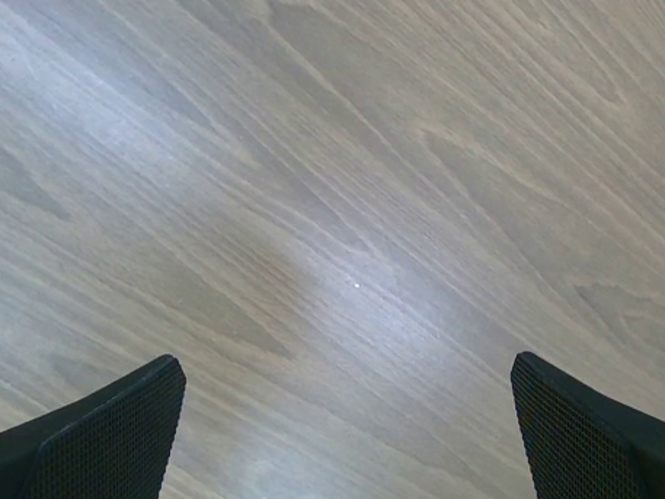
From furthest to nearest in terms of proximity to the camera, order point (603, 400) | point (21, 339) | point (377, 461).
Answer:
point (377, 461) > point (21, 339) > point (603, 400)

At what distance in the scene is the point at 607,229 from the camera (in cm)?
35.2

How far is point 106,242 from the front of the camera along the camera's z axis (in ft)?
0.983

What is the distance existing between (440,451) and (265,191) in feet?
0.603

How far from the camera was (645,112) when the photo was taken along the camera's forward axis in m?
0.354

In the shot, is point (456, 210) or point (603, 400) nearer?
point (603, 400)

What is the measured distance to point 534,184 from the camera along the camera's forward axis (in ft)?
1.123

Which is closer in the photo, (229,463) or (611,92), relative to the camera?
(229,463)

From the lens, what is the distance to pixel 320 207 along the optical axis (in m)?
0.319

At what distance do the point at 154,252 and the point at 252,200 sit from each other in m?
0.057

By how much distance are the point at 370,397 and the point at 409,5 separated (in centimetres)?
22.1

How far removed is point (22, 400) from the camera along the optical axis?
0.964 ft

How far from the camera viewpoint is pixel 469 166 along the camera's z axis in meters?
0.334

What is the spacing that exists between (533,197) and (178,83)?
209mm

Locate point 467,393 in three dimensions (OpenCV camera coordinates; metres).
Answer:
(0.081, 0.087, 0.337)

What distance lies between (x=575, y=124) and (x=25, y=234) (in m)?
0.312

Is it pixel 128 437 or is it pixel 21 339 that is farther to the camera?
pixel 21 339

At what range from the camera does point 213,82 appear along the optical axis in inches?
12.10

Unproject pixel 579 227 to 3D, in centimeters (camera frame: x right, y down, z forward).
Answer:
(15.3, -1.4, 34.9)

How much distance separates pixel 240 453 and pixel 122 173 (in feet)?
0.528

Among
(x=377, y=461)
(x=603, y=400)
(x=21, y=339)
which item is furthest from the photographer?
(x=377, y=461)

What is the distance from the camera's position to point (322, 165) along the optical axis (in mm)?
318

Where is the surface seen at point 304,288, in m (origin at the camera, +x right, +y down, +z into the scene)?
(-0.015, 0.022, 0.318)
